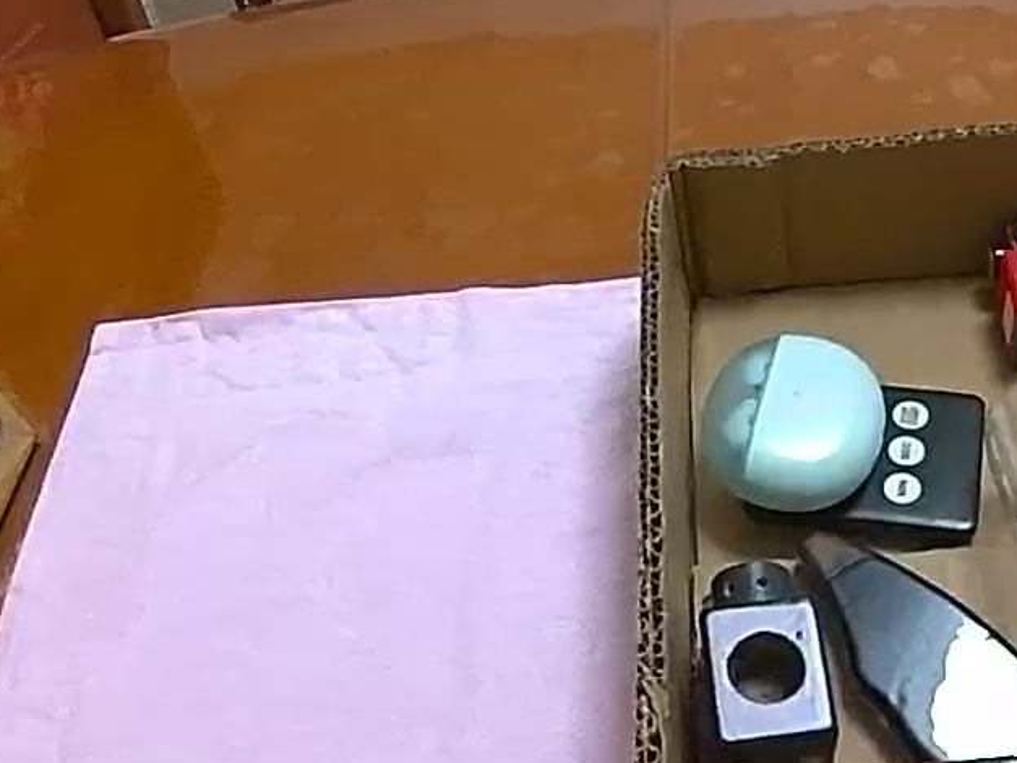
Prompt: Going by the photo, to move the pink cloth at [336, 543] to where the teal round case at [789, 434] is, would you go right or left?
Response: right

Prompt: Looking at this image, is the teal round case at [789, 434] narrow enough for a gripper whose fingers open to 10 cm?
Response: yes

